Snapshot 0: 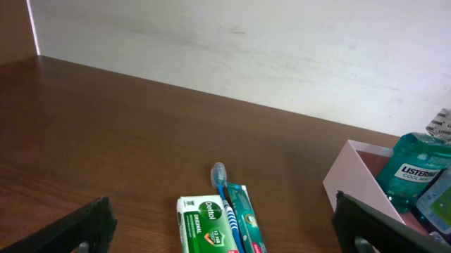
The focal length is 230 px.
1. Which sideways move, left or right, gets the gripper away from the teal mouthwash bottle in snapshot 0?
Left
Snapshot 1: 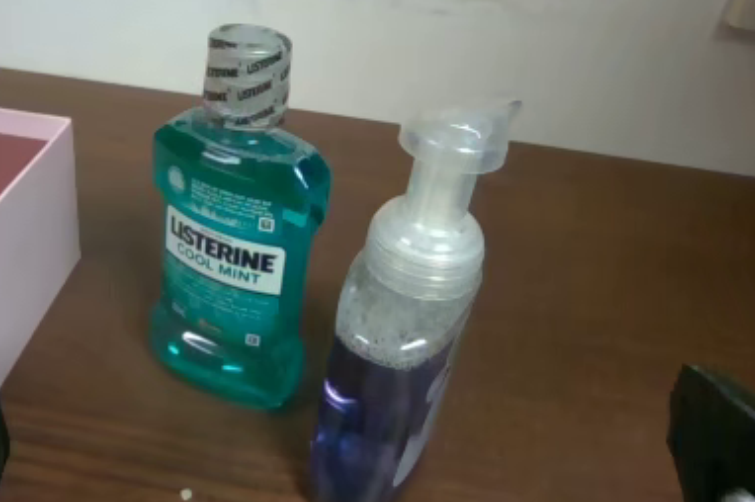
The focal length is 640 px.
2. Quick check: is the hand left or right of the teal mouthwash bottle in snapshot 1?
Right
